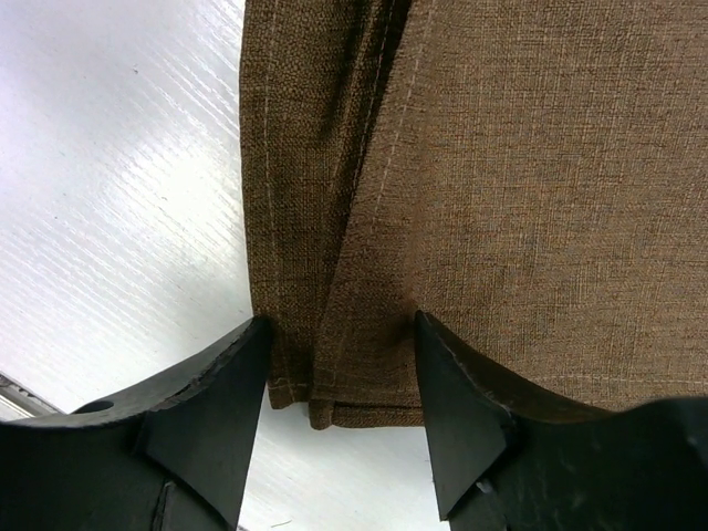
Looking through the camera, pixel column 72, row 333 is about 14.6 cm away.
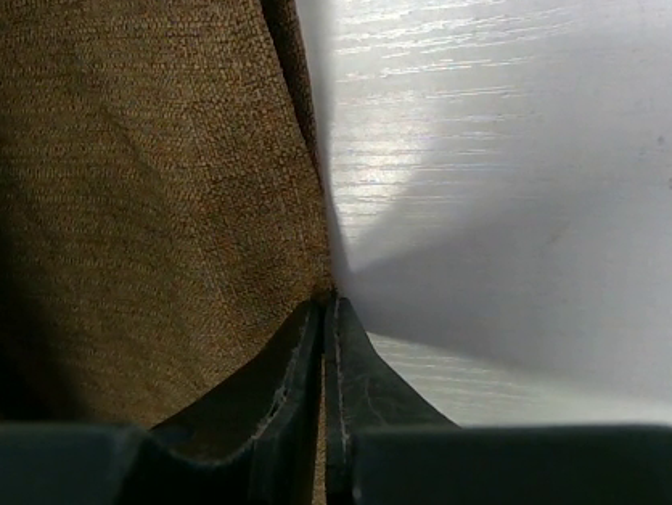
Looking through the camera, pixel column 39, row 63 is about 14.4 cm away.
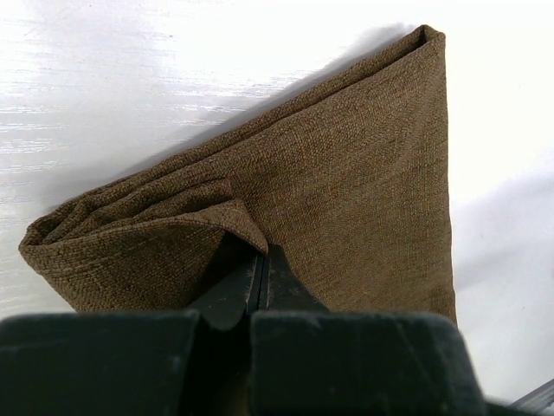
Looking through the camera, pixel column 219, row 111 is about 12.0 cm away.
